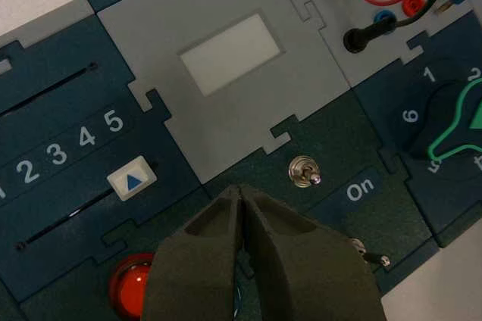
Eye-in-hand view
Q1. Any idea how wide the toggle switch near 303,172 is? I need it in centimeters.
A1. Around 1.7cm, I'd say.

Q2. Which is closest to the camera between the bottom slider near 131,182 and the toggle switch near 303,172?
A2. Pretty sure it's the bottom slider.

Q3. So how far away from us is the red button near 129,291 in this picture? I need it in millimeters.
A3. The red button near 129,291 sits about 147mm away.

